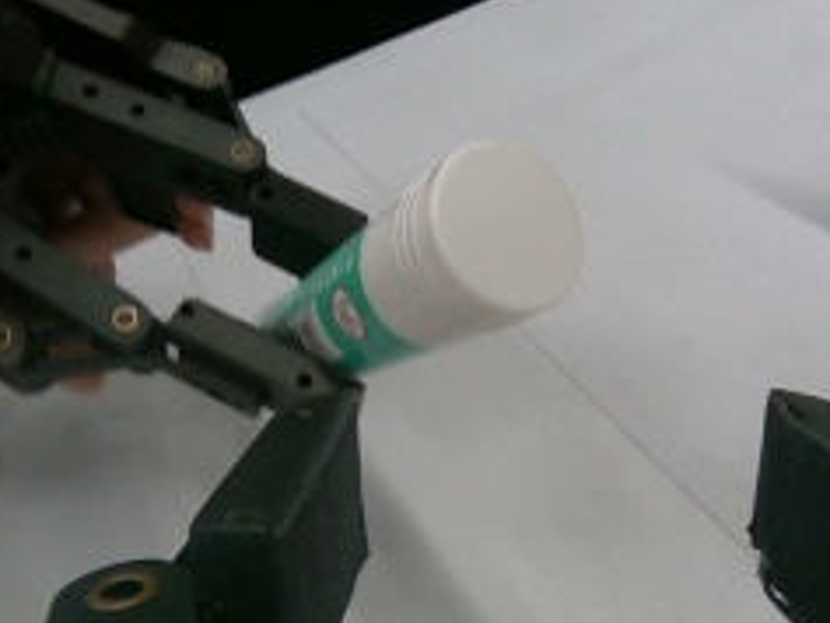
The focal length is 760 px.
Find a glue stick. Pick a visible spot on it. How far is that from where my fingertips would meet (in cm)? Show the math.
Where the fingertips would meet: pixel (552, 449), depth ≈ 11.2 cm
Glue stick: pixel (464, 257), depth ≈ 11.0 cm
Forward = object depth − fingertip depth = 11.0 − 11.2 = -0.2 cm
Right of the fingertips ≈ -1.3 cm
Down from the fingertips ≈ -2.8 cm
Total distance = √(forward² + right² + down²) = √((-0.2)² + (-1.3)² + (-2.8)²) = 3.1 cm
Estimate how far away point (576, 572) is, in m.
0.200
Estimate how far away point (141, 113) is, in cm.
16.4
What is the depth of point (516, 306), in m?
0.112
